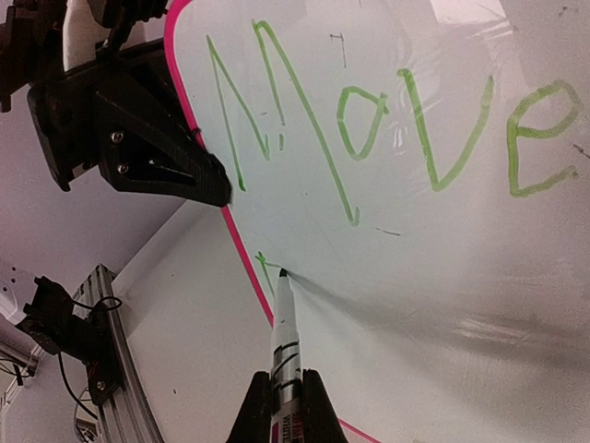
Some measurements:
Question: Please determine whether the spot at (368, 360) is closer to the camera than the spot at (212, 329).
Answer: Yes.

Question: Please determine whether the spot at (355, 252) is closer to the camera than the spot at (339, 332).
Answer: Yes.

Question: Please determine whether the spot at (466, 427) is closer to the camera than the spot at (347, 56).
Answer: No.

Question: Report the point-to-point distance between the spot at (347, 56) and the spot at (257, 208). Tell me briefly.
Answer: About 7.3 cm.

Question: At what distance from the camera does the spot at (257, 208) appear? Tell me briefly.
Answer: That's 12.6 cm.

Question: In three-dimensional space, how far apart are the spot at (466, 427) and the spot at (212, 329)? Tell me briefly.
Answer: Around 31.5 cm, point to point.

